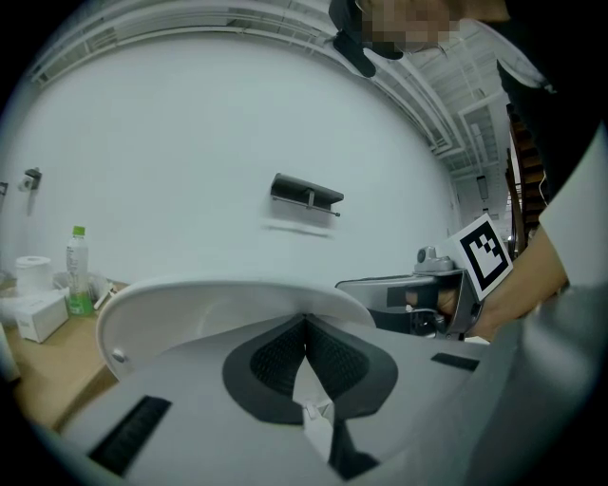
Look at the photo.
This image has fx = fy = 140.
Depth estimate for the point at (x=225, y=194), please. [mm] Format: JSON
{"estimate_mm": 469}
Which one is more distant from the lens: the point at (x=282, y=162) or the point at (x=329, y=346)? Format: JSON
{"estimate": "point at (x=282, y=162)"}
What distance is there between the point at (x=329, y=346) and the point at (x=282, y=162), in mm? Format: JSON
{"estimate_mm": 636}
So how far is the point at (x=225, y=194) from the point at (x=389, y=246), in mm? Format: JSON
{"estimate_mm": 890}
